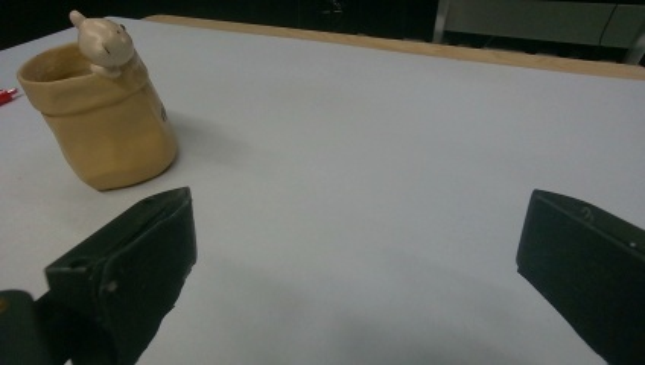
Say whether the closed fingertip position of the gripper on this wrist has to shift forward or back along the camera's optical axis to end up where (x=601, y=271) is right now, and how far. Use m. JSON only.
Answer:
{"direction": "back", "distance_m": 0.046}

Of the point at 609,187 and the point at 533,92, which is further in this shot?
the point at 533,92

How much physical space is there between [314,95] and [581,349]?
0.266 m

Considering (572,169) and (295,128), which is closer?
(572,169)

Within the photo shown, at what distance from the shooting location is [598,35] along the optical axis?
53.02 inches

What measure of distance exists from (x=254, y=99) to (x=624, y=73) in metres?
0.399

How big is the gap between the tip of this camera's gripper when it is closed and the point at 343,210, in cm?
9.3

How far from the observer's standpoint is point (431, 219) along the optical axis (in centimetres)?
19.5

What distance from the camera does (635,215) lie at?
0.621ft

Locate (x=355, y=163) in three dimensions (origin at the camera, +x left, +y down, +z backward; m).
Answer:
(-0.024, -0.013, -0.238)

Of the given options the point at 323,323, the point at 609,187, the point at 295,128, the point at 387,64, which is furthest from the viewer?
the point at 387,64

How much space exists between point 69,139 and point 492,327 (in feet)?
0.834

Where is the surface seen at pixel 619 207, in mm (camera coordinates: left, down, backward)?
(-176, 15, -194)

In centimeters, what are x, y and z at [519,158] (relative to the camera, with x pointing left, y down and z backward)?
(-14.0, -1.6, -23.3)

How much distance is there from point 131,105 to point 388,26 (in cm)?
170.6

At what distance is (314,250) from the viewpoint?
18.3 centimetres

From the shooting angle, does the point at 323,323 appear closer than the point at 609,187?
Yes

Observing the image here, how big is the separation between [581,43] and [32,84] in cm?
182.2

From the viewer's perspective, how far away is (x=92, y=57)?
0.179m

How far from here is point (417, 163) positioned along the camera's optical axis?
23.5 cm

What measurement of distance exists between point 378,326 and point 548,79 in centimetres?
30.8

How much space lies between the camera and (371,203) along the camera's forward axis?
0.208m

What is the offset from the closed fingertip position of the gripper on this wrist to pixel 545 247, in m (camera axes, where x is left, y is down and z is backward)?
(-0.045, 0.009, 0.033)

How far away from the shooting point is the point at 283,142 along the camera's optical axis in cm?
26.2

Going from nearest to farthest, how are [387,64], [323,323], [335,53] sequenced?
1. [323,323]
2. [387,64]
3. [335,53]

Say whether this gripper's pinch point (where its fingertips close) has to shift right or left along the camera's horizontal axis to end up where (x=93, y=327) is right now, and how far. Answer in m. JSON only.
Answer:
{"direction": "left", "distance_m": 0.048}

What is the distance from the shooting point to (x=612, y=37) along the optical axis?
52.22 inches
